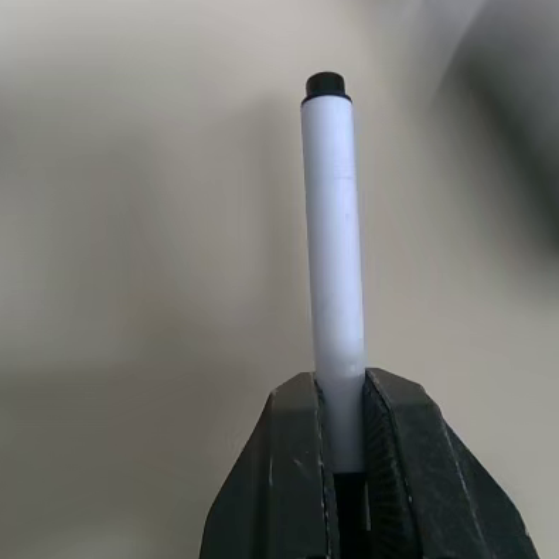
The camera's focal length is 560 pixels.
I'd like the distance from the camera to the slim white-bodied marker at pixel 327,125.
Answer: 91 millimetres
